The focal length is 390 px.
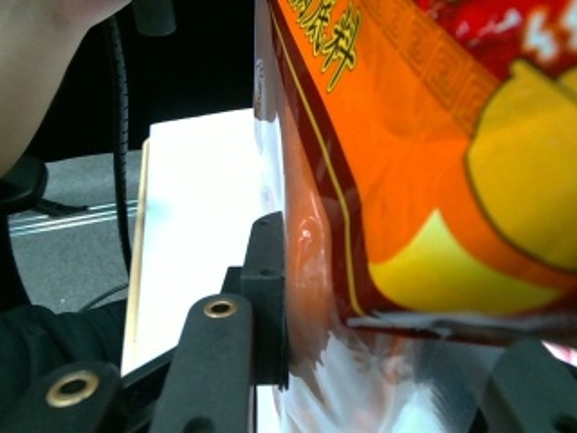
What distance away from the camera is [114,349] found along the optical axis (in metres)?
0.36

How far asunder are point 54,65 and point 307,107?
0.30 metres

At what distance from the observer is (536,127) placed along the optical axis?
3.3cm

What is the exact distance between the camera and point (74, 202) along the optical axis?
1471mm

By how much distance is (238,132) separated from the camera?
476mm

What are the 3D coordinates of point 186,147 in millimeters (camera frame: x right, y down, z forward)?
(-119, -81, 459)

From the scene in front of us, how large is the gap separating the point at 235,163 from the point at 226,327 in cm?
37.4

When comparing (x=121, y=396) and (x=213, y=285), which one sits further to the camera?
(x=213, y=285)

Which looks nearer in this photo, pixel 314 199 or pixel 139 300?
pixel 314 199

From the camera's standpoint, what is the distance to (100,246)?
129.9 centimetres

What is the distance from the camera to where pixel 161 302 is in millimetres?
308

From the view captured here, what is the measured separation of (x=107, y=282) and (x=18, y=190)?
0.85 meters

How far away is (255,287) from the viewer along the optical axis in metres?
0.08

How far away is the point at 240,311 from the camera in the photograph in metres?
0.07

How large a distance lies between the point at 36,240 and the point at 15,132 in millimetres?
1206

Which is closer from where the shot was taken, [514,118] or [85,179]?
[514,118]

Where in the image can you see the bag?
[455,163]

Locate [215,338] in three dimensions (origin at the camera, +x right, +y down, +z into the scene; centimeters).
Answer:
(-1.2, 2.0, 6.6)
